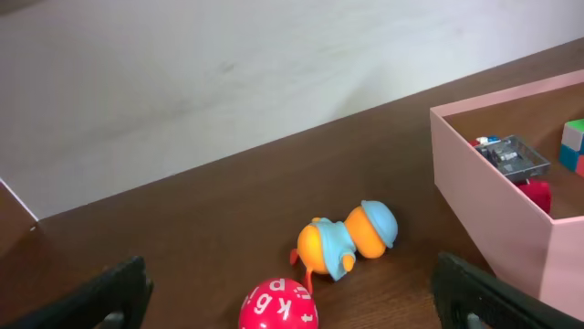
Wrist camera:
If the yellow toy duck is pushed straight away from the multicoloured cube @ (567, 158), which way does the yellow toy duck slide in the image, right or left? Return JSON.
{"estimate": "left"}
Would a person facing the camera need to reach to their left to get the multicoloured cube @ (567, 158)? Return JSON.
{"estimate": "yes"}
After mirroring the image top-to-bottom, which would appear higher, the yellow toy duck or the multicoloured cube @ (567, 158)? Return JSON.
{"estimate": "the yellow toy duck"}
